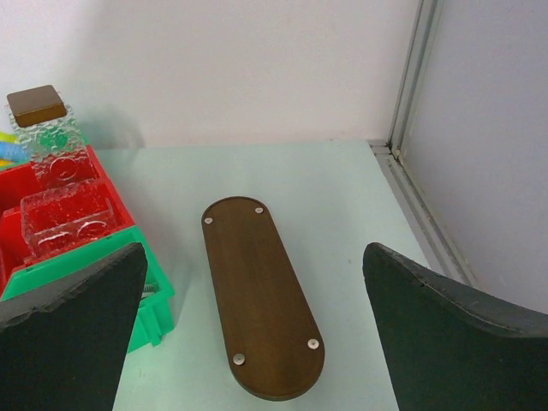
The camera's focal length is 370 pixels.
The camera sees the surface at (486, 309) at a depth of 8.2 centimeters.
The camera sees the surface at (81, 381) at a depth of 9.3 centimeters.
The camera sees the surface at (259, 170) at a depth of 67.2 centimeters.
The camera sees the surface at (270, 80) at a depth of 69.0 centimeters.
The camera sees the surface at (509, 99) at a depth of 45.2 centimeters.
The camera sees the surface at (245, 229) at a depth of 52.1 centimeters.
